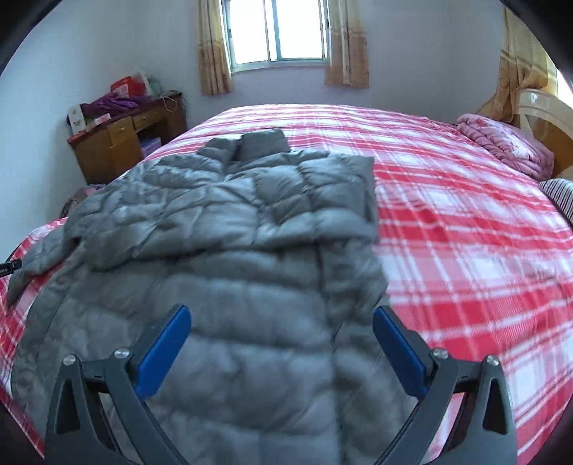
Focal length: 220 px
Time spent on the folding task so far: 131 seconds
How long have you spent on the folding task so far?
131 seconds
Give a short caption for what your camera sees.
Dark jacket spread on a bed
What is the depth value of the red-and-white plaid bedspread near (465, 229)? (in metres) Number only.
0.232
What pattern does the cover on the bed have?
Red and white stripes and checks
Which one is more in the foreground, the surface at (248, 381) or the surface at (231, 293)?
surface at (248, 381)
Is the surface at (282, 114) further back in the scene than the surface at (336, 378)? (yes/no)
Yes.
Does the surface at (383, 401) appear deeper in the image than the surface at (206, 373)? (yes/no)
No.
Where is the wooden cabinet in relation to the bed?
The wooden cabinet is next to the bed, on the far left side.
